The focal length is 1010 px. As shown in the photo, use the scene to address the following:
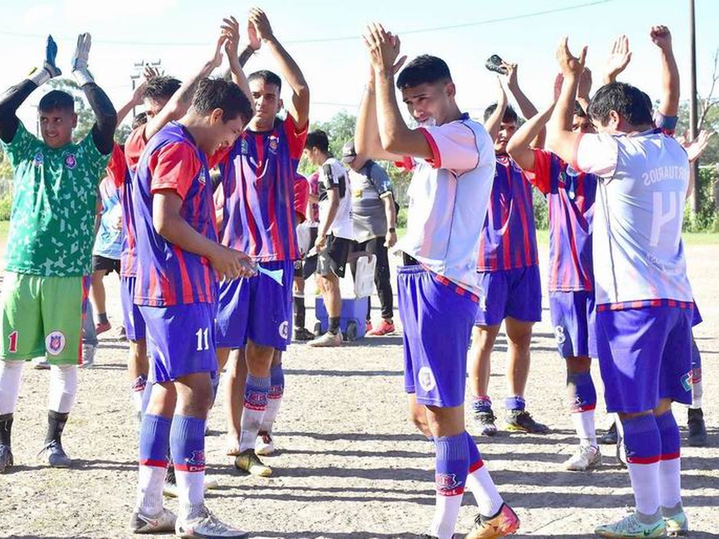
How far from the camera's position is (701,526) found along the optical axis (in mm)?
5168

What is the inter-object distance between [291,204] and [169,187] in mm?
1760

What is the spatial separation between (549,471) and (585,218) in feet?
5.19

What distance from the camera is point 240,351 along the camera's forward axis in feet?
20.7

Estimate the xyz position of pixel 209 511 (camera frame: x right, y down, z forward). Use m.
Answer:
(-0.75, 1.21, 4.99)

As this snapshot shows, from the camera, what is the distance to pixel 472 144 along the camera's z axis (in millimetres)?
4476

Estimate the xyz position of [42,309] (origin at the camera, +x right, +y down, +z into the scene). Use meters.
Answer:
(-1.95, 0.25, 6.13)

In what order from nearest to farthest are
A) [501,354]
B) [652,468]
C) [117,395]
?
[652,468]
[117,395]
[501,354]

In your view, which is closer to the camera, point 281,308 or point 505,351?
point 281,308

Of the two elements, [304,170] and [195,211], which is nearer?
[195,211]

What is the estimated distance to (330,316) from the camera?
1161 centimetres

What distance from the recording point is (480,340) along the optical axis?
23.4 ft

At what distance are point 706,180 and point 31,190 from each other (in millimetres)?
33015

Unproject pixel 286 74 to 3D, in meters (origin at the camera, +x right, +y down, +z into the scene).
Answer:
(-0.44, -1.19, 6.11)

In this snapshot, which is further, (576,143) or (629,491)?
(629,491)

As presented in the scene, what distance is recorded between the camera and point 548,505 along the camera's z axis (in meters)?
5.53

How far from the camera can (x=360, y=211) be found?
40.7 ft

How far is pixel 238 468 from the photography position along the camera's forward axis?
6213 mm

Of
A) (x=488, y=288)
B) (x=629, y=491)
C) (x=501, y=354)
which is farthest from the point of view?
(x=501, y=354)

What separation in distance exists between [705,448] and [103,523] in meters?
3.97

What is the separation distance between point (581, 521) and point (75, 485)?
286 centimetres

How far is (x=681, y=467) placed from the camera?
20.8 ft

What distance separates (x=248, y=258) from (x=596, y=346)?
209 centimetres
